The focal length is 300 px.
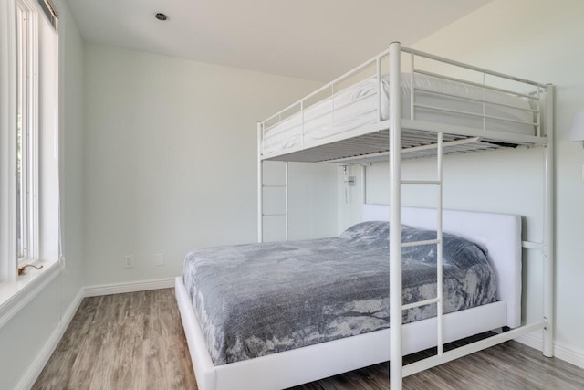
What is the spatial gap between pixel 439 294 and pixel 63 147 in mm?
2846

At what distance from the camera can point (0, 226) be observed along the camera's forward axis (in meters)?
1.56

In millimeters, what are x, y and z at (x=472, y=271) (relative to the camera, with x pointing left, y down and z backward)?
(-1209, 514, -2027)

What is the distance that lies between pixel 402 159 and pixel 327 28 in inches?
57.0

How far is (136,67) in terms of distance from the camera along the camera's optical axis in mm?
3287

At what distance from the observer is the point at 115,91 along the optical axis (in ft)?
10.5

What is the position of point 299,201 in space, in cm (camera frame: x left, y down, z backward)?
(-11, 9, -415)

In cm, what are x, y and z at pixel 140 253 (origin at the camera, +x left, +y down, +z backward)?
(166, 64, -330)

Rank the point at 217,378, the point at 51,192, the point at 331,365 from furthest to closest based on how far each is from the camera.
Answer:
the point at 51,192, the point at 331,365, the point at 217,378

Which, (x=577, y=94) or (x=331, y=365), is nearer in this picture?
(x=331, y=365)

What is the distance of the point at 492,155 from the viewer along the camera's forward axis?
7.68 feet

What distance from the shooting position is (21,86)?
77.4 inches

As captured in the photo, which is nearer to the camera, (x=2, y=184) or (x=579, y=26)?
(x=2, y=184)

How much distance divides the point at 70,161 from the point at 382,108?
102 inches

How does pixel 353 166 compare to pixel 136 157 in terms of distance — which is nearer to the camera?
pixel 136 157

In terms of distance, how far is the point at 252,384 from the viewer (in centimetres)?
139

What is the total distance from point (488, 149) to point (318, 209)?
2.32 m

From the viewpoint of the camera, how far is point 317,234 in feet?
14.0

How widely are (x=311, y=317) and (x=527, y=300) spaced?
1.67 m

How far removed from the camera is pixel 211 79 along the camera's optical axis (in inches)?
142

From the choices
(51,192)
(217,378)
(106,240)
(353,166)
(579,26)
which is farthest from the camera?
(353,166)

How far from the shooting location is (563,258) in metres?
1.96

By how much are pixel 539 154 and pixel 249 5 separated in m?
2.44
